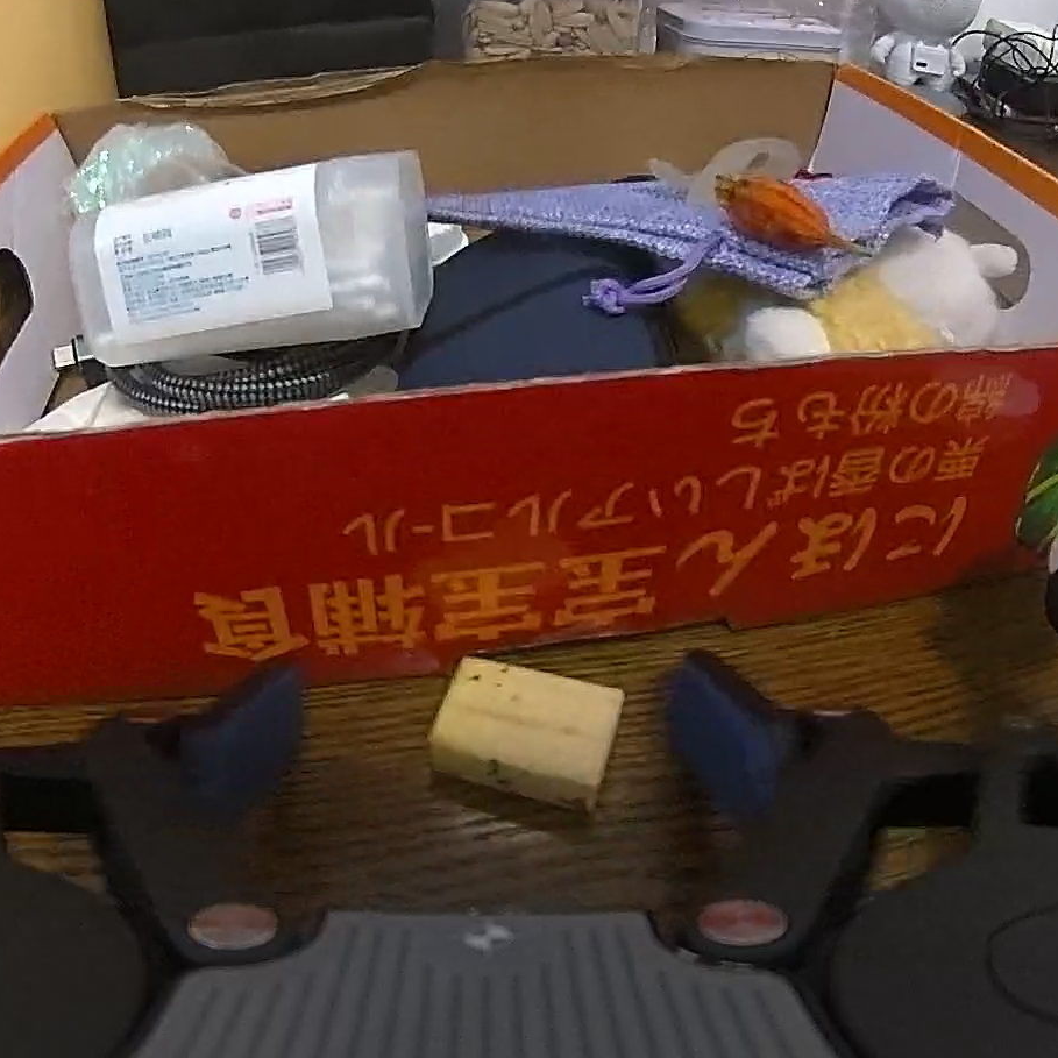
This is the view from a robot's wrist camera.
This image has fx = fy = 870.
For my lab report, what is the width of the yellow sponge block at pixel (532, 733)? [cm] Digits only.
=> 3.1
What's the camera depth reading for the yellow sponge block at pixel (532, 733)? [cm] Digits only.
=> 14.5
